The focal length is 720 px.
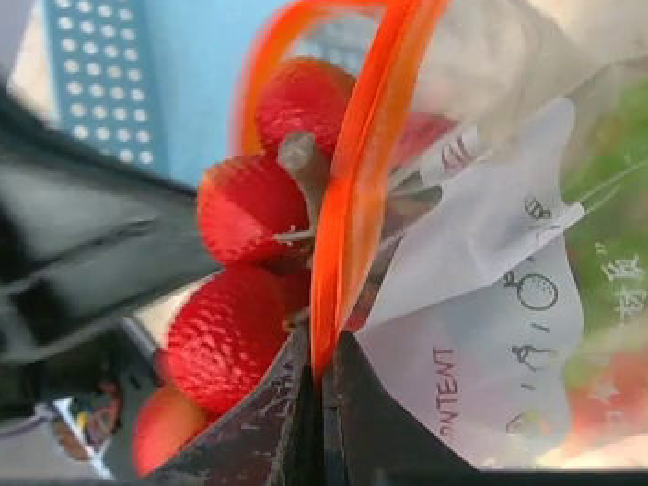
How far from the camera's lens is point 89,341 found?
54.9cm

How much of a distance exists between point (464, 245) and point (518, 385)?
35 mm

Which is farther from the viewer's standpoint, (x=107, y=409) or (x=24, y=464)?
(x=24, y=464)

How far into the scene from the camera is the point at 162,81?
1.698ft

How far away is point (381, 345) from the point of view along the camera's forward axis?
0.152 metres

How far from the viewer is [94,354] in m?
0.552

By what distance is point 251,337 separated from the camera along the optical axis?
173 millimetres

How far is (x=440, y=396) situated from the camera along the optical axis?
6.19 inches

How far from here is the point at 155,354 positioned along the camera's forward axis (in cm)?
54.0

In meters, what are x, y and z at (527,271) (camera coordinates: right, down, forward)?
(0.051, 0.007, 0.179)

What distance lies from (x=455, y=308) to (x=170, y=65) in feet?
1.309

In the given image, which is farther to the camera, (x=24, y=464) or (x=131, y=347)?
(x=24, y=464)

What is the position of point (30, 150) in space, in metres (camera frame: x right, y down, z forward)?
(-0.089, -0.028, 0.219)

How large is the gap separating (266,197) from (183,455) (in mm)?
101

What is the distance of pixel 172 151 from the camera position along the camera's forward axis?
51.4 cm

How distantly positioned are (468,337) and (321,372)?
2.33 inches

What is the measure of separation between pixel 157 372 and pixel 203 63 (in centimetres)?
22.6

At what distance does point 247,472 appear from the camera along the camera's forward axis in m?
0.076

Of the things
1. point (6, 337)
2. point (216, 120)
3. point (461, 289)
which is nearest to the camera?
point (461, 289)

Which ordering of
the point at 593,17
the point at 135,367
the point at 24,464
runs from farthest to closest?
1. the point at 24,464
2. the point at 135,367
3. the point at 593,17

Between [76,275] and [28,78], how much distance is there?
0.472 m

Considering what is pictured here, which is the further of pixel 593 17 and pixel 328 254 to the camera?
pixel 593 17

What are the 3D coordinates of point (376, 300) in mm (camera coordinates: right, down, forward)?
(11, 12, 154)
